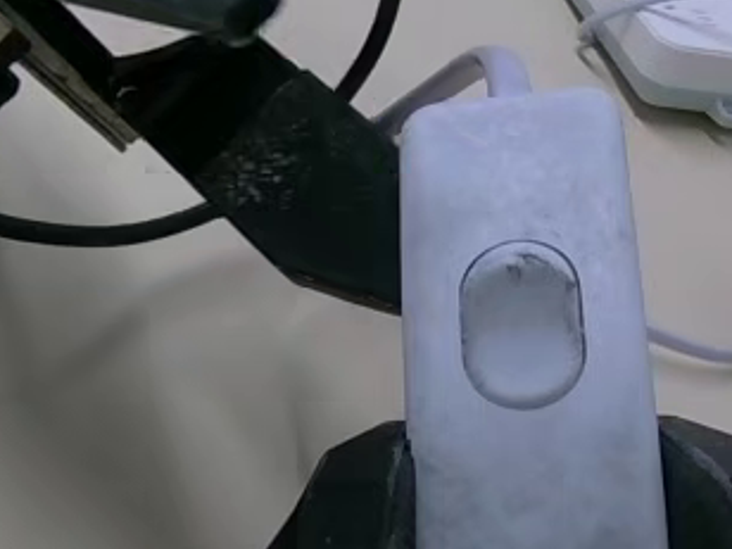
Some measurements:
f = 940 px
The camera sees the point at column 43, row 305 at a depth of 24 centimetres.
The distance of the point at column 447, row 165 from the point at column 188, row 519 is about 13 centimetres.
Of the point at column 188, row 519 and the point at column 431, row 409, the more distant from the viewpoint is the point at column 188, row 519.
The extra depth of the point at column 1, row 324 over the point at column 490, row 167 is 14 centimetres.
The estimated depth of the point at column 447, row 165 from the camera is 10 centimetres.
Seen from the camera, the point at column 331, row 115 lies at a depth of 15 centimetres.
